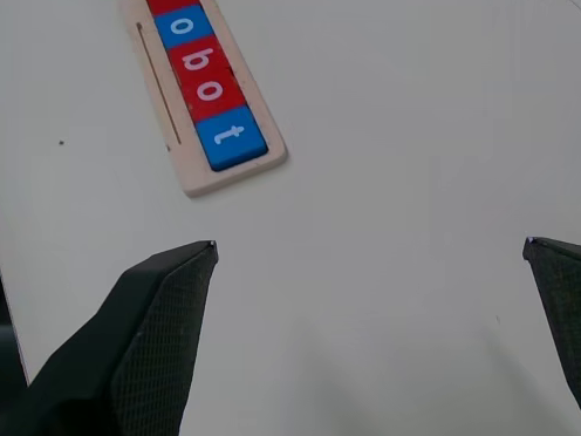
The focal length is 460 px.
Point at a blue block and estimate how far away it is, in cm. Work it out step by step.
Pixel: (231, 136)
Edge pixels: (204, 148), (258, 127)
Size in pixels = sqrt((258 - 204)^2 + (148 - 127)^2) = 58 px
Actual size ≈ 3.2 cm
Distance = focal length * actual size / size in pixels = 460 * 3.2 / 58 = 25.4 cm
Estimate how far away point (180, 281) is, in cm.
8.1
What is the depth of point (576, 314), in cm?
8.3
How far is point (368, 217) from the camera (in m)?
0.242
